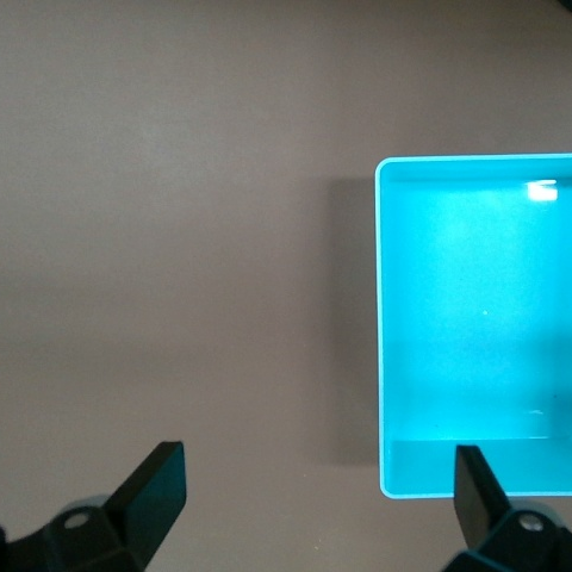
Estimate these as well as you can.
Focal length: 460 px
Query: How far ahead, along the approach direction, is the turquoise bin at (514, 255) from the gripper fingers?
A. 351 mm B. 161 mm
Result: A
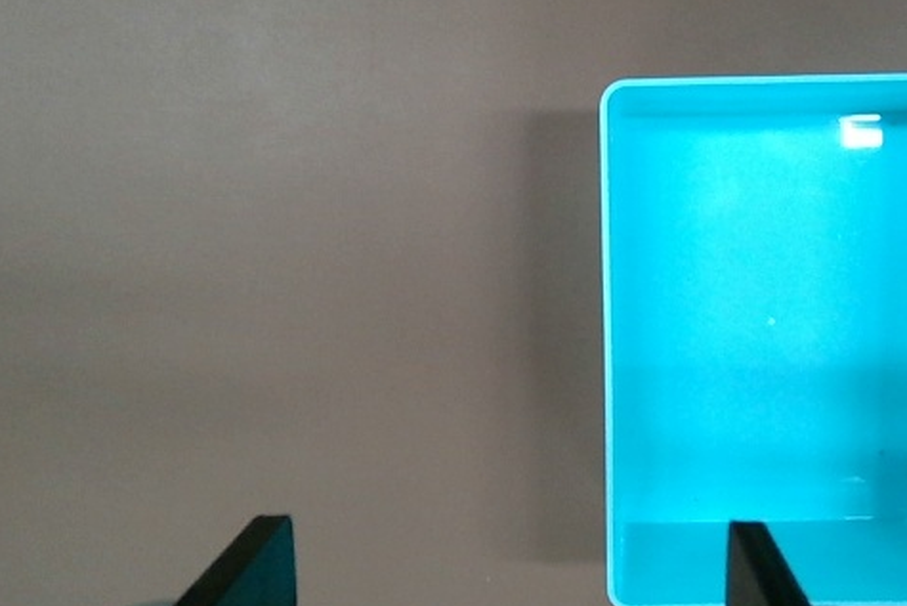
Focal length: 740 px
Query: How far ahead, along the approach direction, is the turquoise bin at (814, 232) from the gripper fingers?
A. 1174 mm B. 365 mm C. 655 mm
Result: B
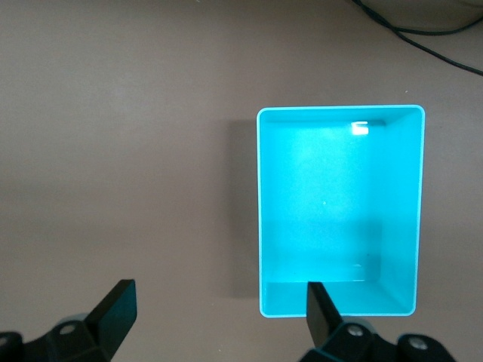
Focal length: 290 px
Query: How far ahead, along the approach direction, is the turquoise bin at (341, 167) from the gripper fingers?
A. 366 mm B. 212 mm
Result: A
